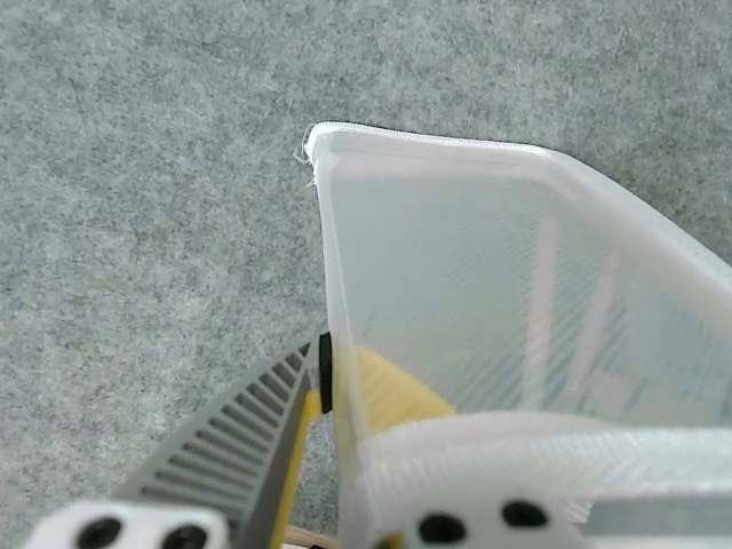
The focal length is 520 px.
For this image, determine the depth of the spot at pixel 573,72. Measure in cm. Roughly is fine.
27 cm

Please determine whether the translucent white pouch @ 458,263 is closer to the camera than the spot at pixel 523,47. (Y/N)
Y

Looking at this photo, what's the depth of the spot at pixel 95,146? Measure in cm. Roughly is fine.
25 cm

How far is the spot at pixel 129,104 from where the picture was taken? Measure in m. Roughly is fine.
0.25 m

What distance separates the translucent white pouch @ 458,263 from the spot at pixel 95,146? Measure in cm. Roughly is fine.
18 cm

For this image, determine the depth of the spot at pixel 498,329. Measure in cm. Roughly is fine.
19 cm

